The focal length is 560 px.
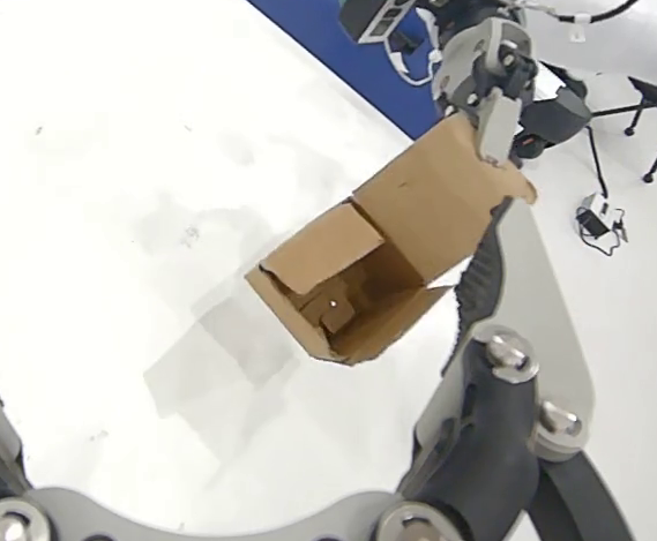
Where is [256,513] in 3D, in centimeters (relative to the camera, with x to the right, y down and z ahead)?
(-5.1, 17.0, 41.4)

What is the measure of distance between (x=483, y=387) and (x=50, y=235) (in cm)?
39.9

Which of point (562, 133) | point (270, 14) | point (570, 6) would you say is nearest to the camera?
point (570, 6)

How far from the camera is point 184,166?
1.729 feet

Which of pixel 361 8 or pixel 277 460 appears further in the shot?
pixel 277 460

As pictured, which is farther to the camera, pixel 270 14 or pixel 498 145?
pixel 270 14

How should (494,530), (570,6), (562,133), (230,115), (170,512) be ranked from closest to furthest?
(494,530) → (170,512) → (570,6) → (230,115) → (562,133)

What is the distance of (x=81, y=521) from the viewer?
0.07 meters

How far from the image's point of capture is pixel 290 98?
692 millimetres

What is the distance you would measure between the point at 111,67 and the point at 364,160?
0.34 metres

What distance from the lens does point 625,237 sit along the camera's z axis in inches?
120.83

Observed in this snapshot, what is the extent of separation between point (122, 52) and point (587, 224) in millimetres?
2674

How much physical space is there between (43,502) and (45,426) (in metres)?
0.32

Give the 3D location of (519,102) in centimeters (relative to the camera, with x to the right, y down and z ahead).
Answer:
(12.9, -11.4, 39.2)

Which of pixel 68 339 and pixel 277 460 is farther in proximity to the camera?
pixel 277 460

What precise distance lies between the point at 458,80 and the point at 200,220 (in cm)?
25.1

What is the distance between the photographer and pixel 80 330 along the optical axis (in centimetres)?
38.7

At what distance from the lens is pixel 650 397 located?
2.41 meters

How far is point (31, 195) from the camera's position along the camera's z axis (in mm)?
409

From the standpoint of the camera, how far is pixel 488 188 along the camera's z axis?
1.238 ft

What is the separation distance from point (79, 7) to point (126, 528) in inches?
24.63

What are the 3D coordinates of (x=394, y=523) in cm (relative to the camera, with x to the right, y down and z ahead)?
(0.7, 2.7, 6.8)

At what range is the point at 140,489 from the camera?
36.7 cm
